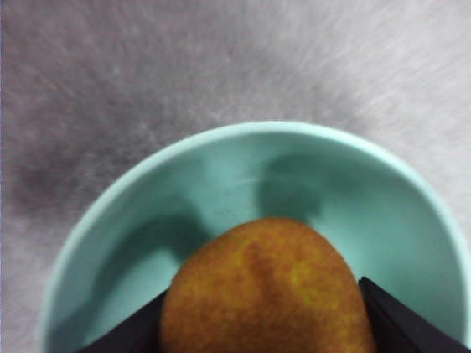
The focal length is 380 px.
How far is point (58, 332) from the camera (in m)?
0.098
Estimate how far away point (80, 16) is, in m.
0.143
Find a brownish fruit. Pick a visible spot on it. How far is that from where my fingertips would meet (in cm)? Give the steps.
Where the fingertips would meet: pixel (277, 289), depth ≈ 12.3 cm
Brownish fruit: pixel (265, 319), depth ≈ 8.0 cm
Forward = object depth − fingertip depth = 8.0 − 12.3 = -4.3 cm
Right of the fingertips ≈ -0.3 cm
Down from the fingertips ≈ -0.4 cm
Total distance = √(forward² + right² + down²) = √((-4.3)² + (-0.3)² + (-0.4)²) = 4.3 cm
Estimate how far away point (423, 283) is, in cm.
13.1
